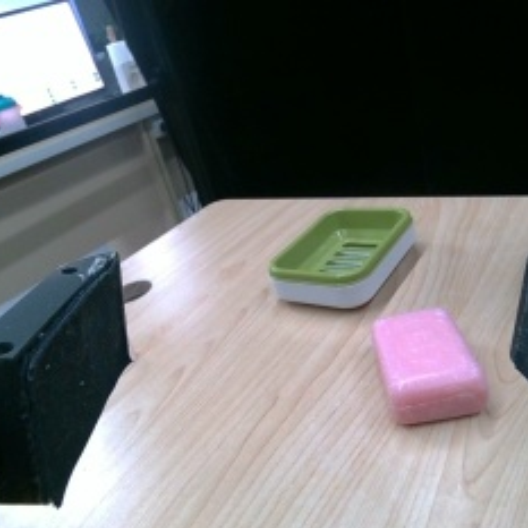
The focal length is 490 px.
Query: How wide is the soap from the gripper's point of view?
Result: 5.2 centimetres.
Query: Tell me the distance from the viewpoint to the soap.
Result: 27.9 centimetres.
